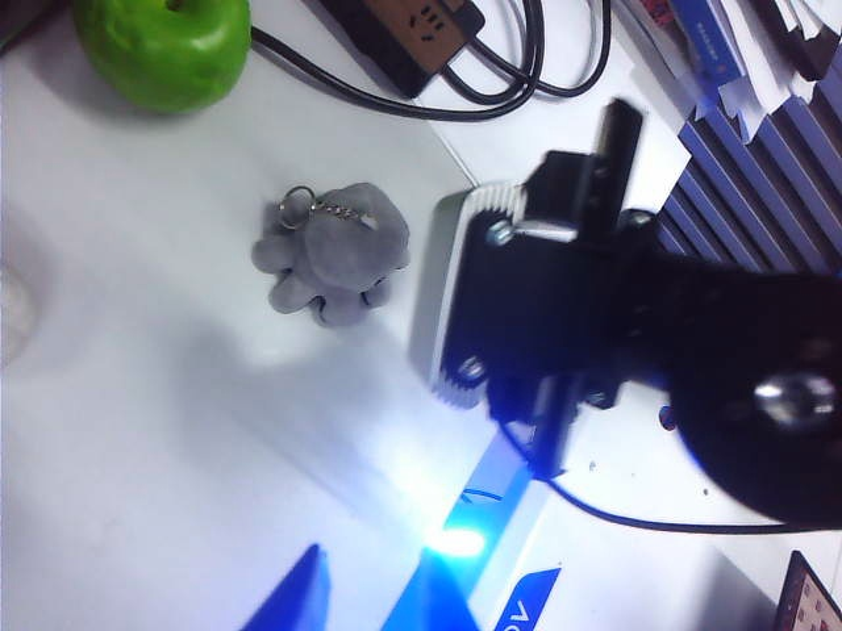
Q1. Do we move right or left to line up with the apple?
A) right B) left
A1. B) left

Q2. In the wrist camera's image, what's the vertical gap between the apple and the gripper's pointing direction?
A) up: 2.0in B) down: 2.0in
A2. A) up: 2.0in

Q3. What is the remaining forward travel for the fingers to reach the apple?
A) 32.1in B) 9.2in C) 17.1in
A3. B) 9.2in

